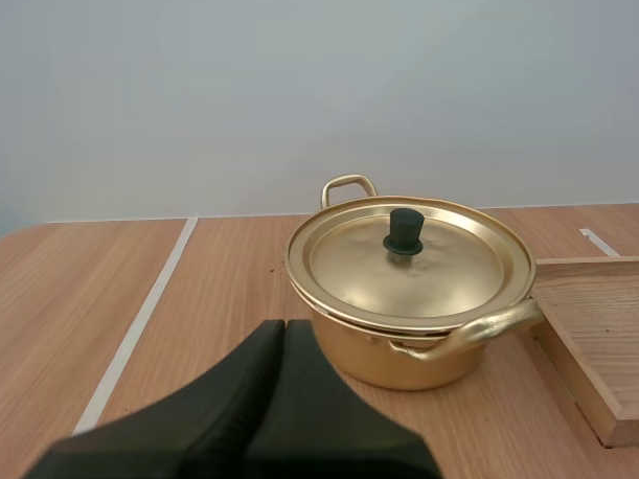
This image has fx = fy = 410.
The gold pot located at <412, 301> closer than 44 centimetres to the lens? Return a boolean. True
